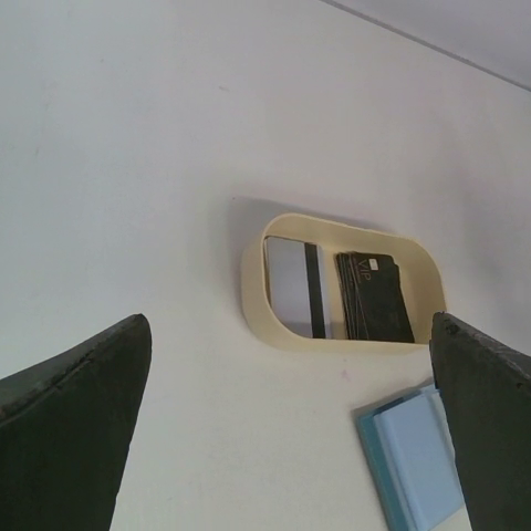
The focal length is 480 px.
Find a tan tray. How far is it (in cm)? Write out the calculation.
Location: (342, 238)
Opposite edges: (342, 351), (345, 225)
Size in the image = sqrt((345 - 342)^2 + (351 - 225)^2) = 126 px
Physical size: about 11.0 cm
Depth = focal length * physical size / size in the image = 480 * 11.0 / 126 = 41.9 cm
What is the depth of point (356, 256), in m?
0.440
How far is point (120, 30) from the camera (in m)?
0.402
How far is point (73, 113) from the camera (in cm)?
35.2
